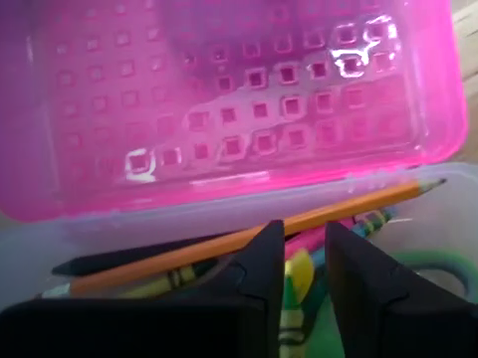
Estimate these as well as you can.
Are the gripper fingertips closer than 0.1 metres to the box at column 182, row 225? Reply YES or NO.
YES.
